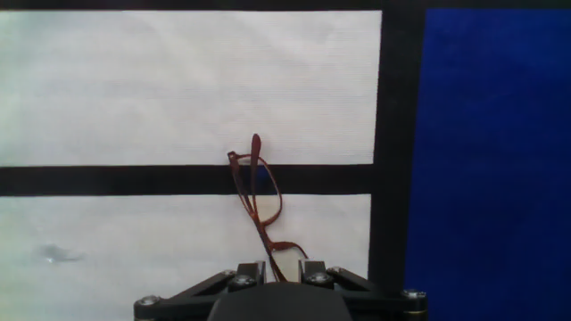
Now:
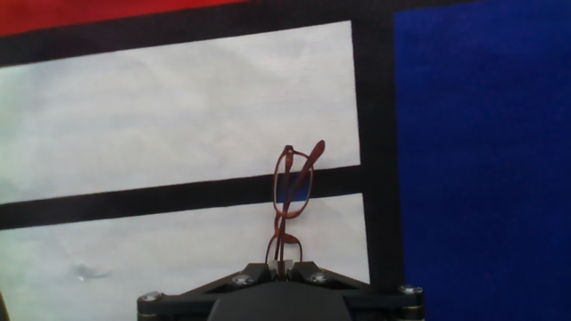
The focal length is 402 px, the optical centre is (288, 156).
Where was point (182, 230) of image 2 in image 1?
[172, 216]
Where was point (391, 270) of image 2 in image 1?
[389, 278]
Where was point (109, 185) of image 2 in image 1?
[95, 159]
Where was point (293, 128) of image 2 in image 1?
[307, 118]
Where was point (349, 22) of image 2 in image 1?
[380, 12]
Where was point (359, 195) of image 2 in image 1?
[368, 196]
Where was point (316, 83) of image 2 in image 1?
[337, 72]
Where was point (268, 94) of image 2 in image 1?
[285, 77]
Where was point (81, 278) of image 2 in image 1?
[49, 260]
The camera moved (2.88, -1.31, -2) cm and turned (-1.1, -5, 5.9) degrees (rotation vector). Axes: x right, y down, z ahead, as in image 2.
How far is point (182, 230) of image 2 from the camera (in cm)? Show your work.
Same point in image 1: (172, 216)
Lens distortion: small
Without the rotation = (172, 216) rotated by (1.1, 5, -5.9) degrees = (216, 217)
Shift in x = 216 − 182 = 34 px
Pixels from centre = 216 − 288 = -72 px
Depth = (focal length × move right − pixels from centre × move ahead) ÷ shift = (402 × 2.88 − (-72) × (-2)) ÷ 34 = (1157.76 − 144) ÷ 34 = 1013.76 ÷ 34 = 29.8 cm
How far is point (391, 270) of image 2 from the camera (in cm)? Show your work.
Same point in image 1: (389, 278)
Lens distortion: small
Without the rotation = (389, 278) rotated by (1.1, 5, -5.9) degrees = (439, 260)
Shift in x = 439 − 391 = 48 px
Pixels from centre = 439 − 288 = 151 px
Depth = (focal length × move right − pixels from centre × move ahead) ÷ shift = (402 × 2.88 − 151 × (-2)) ÷ 48 = (1157.76 − (-302)) ÷ 48 = 1459.76 ÷ 48 = 30.4 cm
